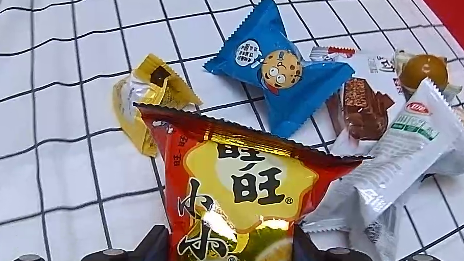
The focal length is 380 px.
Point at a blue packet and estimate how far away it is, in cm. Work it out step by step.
Pixel: (260, 56)
Edges: (236, 29), (319, 106)
Size in the image = √((319 − 236)² + (106 − 29)²) = 113 px
True size ≈ 7.8 cm
Distance = focal length × true size ÷ size in the image = 380 × 7.8 ÷ 113 = 26.2 cm
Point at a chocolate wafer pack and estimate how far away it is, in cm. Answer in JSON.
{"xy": [367, 102], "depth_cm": 24.7}
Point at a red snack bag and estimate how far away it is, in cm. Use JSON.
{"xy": [240, 185], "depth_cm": 14.3}
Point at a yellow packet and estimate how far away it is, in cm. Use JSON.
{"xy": [154, 84], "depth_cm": 22.0}
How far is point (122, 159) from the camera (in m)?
0.235
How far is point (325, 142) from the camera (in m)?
0.259
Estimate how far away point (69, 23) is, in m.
0.288
